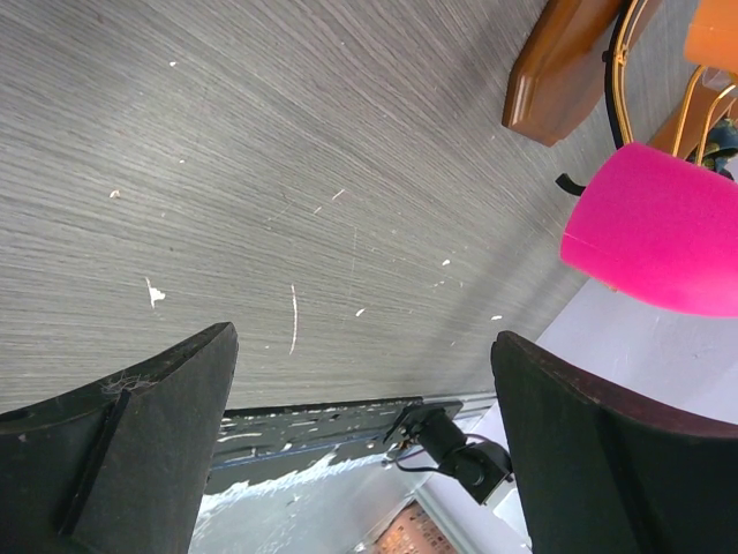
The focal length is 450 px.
Need depth of point (265, 488) from the camera. No need to be exact.
503 mm.

Which sits further from the lens, point (437, 269) or point (28, 109)?
Point (437, 269).

which one is more distant point (78, 331) or point (351, 324)
Point (351, 324).

